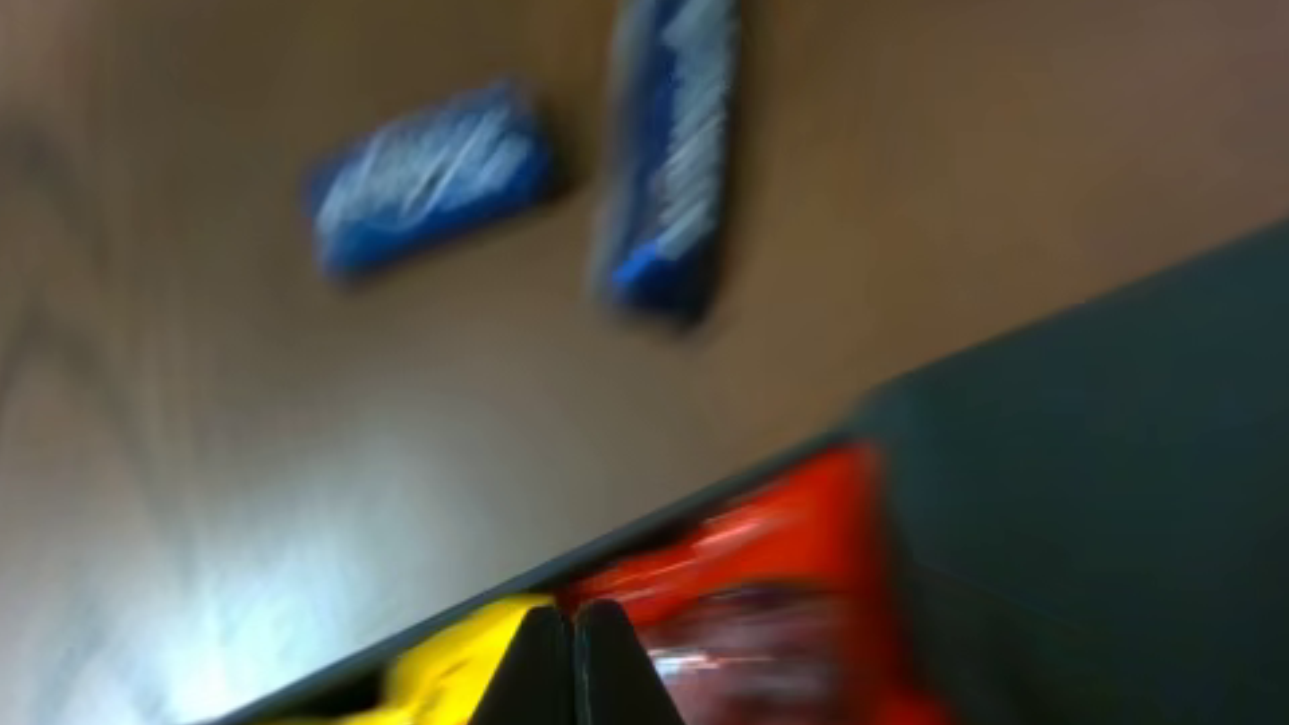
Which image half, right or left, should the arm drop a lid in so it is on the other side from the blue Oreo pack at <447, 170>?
right
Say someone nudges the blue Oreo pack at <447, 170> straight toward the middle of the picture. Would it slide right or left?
right
